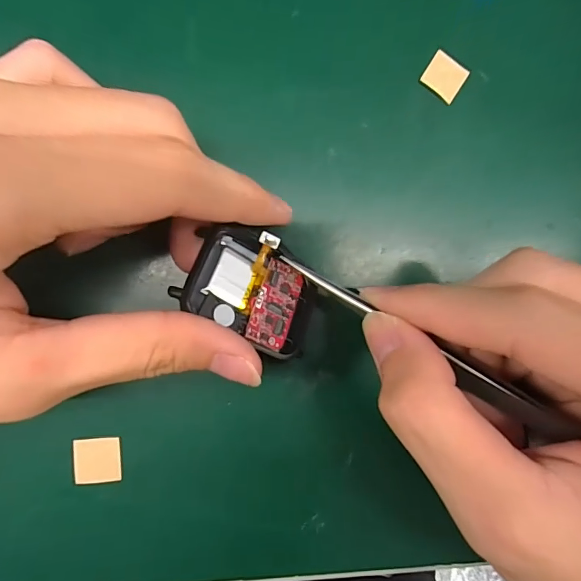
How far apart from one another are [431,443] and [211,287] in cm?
7.7

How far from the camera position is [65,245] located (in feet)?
0.419

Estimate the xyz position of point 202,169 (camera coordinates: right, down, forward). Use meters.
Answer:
(-0.022, -0.031, 0.106)

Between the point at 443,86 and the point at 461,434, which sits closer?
the point at 461,434

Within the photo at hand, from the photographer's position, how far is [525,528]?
0.330 ft

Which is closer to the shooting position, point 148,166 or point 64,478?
point 148,166

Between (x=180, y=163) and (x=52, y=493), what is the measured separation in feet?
0.399

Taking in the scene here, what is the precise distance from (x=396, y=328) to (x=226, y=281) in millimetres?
55

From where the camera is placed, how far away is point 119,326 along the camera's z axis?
0.111 m

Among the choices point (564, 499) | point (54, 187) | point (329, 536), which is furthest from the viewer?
point (329, 536)

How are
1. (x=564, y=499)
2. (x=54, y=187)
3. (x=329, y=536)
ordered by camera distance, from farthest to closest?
1. (x=329, y=536)
2. (x=564, y=499)
3. (x=54, y=187)

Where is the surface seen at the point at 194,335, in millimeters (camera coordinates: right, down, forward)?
(-26, 12, 114)

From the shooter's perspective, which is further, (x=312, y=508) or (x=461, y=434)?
(x=312, y=508)

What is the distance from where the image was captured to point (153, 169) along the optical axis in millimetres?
95

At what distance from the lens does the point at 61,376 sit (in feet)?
0.341

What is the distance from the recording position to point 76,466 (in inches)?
5.68

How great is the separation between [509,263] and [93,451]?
0.149 meters

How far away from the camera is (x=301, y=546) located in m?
0.157

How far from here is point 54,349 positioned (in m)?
0.104

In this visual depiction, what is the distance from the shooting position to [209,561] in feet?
0.496

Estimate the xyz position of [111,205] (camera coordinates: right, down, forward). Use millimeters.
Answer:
(-39, -19, 91)

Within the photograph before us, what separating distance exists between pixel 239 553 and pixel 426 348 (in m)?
0.105
